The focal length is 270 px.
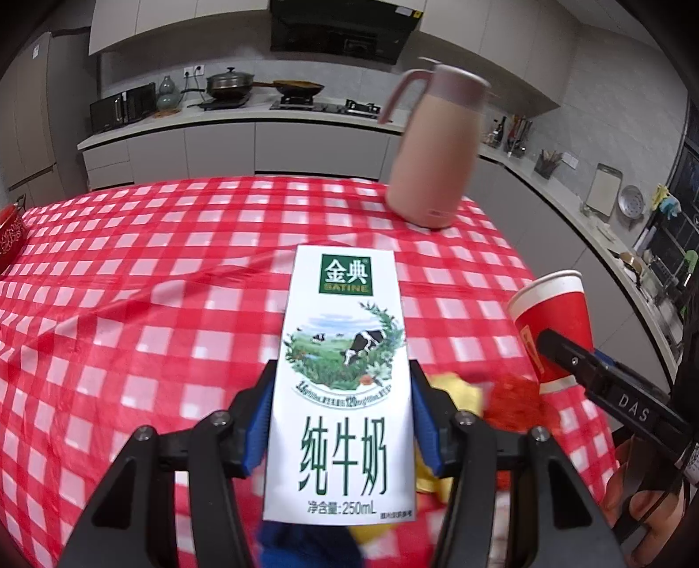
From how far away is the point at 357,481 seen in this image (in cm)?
7.3

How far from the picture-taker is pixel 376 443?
0.272ft

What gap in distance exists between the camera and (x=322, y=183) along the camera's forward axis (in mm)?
467

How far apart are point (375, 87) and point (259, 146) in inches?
39.19

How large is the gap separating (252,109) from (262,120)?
0.133 metres

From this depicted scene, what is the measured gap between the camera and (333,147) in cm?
140.4

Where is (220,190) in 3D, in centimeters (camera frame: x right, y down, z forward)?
(-21.6, -16.1, 40.5)

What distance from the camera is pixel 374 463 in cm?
7.8

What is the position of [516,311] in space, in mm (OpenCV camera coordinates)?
(124, 19, 173)

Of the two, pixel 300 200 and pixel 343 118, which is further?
pixel 343 118

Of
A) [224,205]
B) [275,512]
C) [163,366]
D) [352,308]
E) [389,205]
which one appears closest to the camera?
[275,512]

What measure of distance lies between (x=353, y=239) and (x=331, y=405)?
27.4cm

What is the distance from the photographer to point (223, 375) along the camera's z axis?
7.70 inches

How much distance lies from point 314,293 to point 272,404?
52mm

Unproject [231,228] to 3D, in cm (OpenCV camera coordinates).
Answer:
(-15.6, -7.5, 33.3)

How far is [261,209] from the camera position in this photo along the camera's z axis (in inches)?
14.81

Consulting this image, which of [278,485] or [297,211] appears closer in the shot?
[278,485]

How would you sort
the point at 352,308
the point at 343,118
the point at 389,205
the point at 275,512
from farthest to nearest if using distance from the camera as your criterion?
1. the point at 343,118
2. the point at 389,205
3. the point at 352,308
4. the point at 275,512

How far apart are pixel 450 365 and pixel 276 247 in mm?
235

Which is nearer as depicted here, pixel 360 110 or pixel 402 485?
pixel 402 485

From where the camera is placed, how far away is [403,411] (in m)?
0.092

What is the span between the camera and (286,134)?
50.78 inches

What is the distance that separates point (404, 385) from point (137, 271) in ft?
1.047
